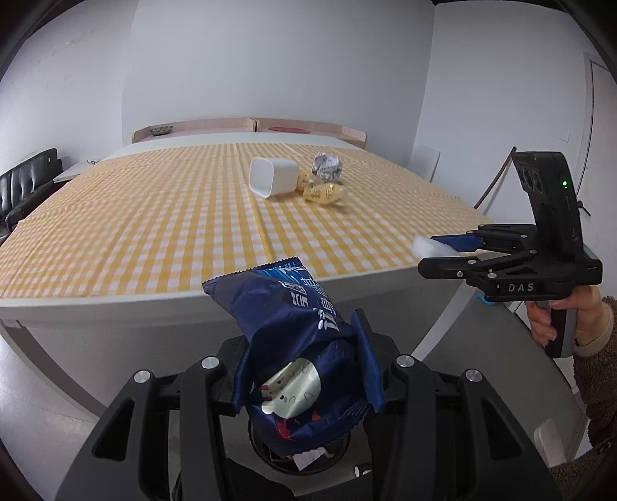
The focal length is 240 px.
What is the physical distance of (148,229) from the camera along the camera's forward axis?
9.68 inches

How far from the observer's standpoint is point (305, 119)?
67.18 inches

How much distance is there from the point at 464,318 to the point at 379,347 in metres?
1.50

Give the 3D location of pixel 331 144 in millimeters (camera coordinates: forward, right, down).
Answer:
(1039, 112, -523)

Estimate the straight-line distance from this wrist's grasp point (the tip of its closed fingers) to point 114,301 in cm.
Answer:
15.9

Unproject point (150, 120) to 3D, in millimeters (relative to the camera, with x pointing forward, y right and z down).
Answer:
(1260, -1160, -996)

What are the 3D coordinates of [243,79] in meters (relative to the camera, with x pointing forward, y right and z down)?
(1.348, -0.474, -1.292)

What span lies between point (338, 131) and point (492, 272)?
2002 mm

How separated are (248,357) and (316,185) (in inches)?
12.85

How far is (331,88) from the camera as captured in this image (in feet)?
5.24

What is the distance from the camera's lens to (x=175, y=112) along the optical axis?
131.3cm

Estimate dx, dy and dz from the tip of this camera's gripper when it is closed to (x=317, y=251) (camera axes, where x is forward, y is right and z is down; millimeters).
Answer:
(129, 11, -38)

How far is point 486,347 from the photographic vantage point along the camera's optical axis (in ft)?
3.35

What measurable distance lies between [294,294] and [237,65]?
1887 mm

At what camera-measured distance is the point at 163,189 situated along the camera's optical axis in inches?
14.12

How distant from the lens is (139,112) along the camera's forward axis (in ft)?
3.87

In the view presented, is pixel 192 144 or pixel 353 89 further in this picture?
pixel 353 89

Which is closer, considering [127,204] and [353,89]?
[127,204]

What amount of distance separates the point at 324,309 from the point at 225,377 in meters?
0.05

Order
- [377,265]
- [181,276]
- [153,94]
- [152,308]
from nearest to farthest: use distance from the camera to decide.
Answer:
[152,308]
[181,276]
[377,265]
[153,94]

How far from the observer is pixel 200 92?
1297 millimetres

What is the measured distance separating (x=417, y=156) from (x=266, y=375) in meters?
2.62

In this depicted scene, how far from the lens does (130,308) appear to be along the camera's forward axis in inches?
5.99

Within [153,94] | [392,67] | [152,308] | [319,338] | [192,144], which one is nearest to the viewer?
[319,338]

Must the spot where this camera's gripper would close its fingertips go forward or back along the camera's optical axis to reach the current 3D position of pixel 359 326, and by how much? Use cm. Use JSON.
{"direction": "back", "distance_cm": 3.0}

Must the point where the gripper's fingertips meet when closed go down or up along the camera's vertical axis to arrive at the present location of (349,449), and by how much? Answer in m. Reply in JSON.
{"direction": "down", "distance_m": 0.666}
